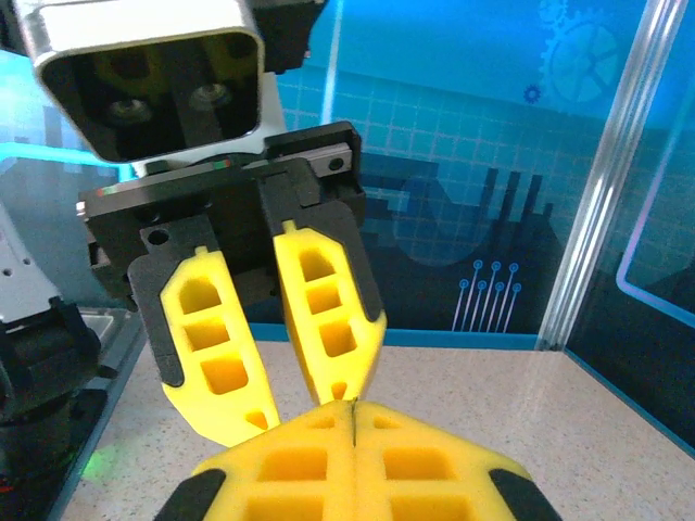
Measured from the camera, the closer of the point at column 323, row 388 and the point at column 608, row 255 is the point at column 323, row 388.
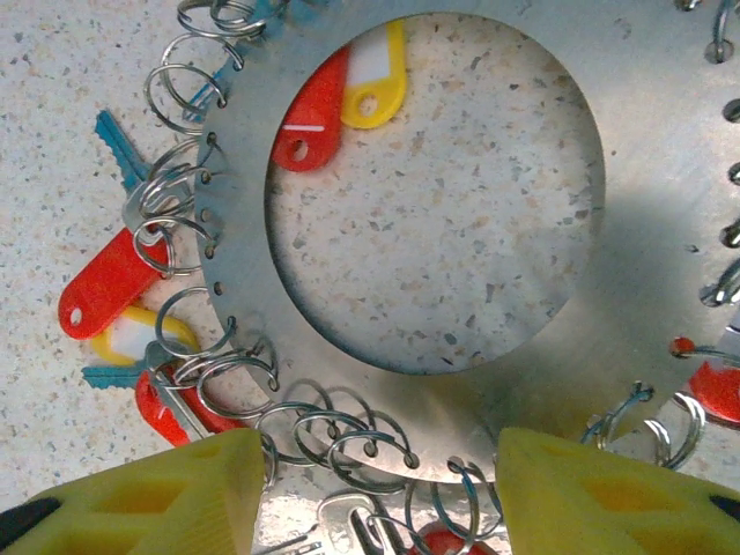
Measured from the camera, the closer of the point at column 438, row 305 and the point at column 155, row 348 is the point at column 438, row 305.
